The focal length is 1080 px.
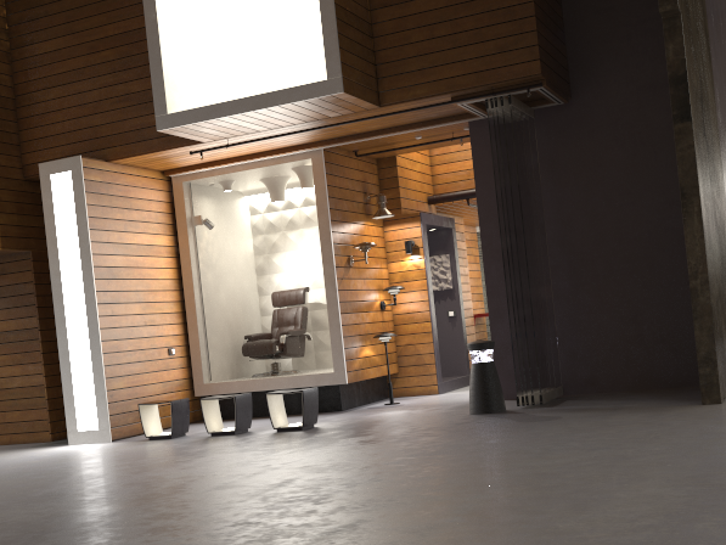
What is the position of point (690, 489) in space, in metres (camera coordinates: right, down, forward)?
(1.54, 1.02, 5.10)

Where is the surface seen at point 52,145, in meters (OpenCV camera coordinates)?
(-3.53, -1.44, 12.20)

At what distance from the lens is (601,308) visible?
445 inches

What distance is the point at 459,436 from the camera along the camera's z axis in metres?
8.47

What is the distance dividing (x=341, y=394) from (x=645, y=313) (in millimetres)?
3527

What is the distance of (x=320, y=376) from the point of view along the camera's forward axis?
12307 mm

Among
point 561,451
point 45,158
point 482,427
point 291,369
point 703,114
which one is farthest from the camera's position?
point 291,369

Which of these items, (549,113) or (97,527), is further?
(549,113)

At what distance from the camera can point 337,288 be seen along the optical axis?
40.2 feet

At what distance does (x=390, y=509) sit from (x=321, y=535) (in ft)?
2.08

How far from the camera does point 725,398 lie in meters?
9.37

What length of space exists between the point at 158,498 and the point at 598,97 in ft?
22.3

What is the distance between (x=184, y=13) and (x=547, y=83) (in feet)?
12.2

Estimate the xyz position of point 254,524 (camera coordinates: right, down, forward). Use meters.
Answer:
(-0.54, 1.26, 5.28)

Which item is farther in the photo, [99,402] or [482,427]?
[99,402]

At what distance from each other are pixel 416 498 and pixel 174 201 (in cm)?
812

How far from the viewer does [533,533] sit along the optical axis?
443cm

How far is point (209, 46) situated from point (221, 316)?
3549 mm

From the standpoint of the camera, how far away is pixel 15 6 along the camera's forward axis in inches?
488

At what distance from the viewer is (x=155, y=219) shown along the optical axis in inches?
499

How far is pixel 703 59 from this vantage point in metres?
11.0

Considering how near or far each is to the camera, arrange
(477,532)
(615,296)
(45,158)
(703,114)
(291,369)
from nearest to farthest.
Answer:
1. (477,532)
2. (703,114)
3. (615,296)
4. (45,158)
5. (291,369)
